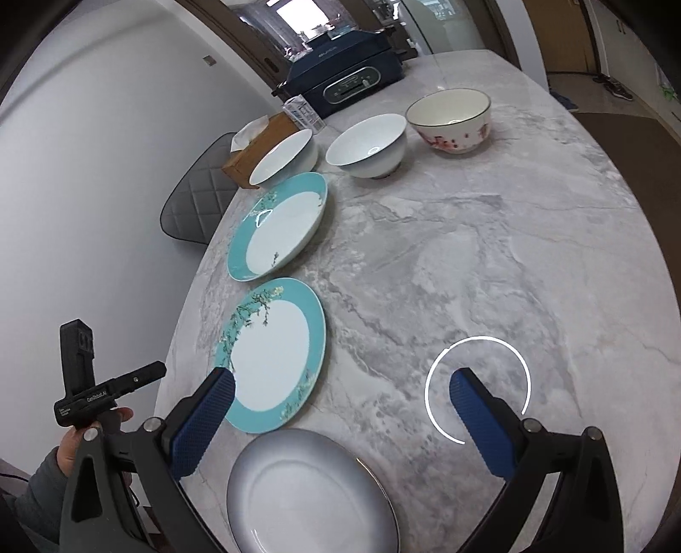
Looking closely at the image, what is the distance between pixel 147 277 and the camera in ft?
2.57

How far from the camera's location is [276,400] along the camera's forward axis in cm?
25.3

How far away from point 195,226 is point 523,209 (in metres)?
0.98

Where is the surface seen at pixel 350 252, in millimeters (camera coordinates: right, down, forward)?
(10, -48, 292)

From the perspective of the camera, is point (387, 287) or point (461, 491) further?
point (387, 287)

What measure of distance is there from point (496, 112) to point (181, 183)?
99.0 centimetres

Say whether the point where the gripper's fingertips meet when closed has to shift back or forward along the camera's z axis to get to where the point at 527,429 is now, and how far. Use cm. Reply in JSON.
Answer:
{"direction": "back", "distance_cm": 6.9}

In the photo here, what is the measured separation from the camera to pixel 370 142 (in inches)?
13.14

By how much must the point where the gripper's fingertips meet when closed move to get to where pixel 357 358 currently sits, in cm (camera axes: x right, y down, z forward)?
(1.4, 2.0, 10.0)

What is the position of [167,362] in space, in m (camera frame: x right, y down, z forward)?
(-0.375, 0.147, 0.463)

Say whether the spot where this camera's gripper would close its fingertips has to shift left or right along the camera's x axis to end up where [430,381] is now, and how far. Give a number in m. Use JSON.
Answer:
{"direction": "right", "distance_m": 0.068}

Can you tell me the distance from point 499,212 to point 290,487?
0.32m

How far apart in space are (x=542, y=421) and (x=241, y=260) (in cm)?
43.8

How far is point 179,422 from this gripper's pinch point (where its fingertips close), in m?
0.08

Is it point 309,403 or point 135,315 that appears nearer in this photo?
point 309,403

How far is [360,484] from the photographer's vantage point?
6.30 inches

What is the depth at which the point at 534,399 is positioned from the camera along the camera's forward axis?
0.14 m

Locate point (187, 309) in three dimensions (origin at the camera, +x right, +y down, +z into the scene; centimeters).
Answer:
(-33.4, 3.2, 50.1)

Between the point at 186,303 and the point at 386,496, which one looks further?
the point at 186,303

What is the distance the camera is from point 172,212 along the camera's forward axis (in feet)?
2.57

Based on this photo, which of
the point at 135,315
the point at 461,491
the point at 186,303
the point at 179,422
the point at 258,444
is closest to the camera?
the point at 179,422

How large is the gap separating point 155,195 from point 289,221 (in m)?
0.84

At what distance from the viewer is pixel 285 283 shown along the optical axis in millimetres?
312

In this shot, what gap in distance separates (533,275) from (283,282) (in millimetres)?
269

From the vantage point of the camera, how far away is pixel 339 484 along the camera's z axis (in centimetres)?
17.0

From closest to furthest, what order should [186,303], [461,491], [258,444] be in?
[461,491]
[258,444]
[186,303]

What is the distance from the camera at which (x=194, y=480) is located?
0.29 metres
